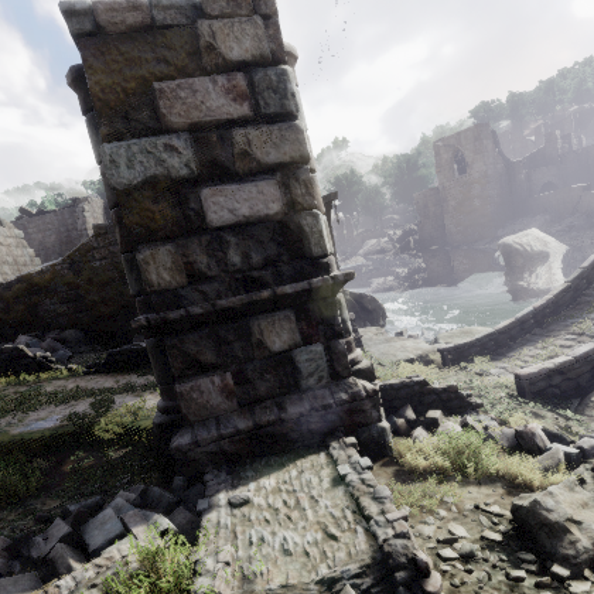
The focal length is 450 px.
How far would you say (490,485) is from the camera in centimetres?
560

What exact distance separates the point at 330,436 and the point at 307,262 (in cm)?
254

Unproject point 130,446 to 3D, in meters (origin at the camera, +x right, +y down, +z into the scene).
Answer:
(-2.82, 2.58, 7.67)

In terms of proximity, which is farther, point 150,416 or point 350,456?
point 150,416

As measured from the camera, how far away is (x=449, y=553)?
13.9 feet

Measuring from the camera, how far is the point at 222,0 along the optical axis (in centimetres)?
618

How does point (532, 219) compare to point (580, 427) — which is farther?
point (532, 219)

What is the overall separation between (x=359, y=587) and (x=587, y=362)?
28.7 feet

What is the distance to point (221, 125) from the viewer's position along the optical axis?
629 centimetres

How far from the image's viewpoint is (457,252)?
48.2m

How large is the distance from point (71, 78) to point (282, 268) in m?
3.73

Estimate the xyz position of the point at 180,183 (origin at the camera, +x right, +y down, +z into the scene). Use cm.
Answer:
(-150, -144, 622)

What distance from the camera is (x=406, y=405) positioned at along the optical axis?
25.4 feet

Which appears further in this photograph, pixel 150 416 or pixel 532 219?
pixel 532 219

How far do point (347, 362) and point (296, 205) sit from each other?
2386mm

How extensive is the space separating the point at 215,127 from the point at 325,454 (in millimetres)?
4597

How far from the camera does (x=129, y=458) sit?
693 centimetres

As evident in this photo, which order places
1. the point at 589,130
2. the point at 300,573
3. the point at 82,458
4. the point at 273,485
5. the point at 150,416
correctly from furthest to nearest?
the point at 589,130 > the point at 150,416 > the point at 82,458 > the point at 273,485 > the point at 300,573

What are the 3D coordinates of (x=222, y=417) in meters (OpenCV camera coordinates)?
(-1.05, 1.75, 6.37)

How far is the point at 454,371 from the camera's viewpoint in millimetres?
12485

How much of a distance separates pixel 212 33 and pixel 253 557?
6.13 meters

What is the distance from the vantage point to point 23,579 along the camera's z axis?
4.24m

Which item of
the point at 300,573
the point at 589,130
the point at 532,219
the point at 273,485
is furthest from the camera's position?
the point at 589,130
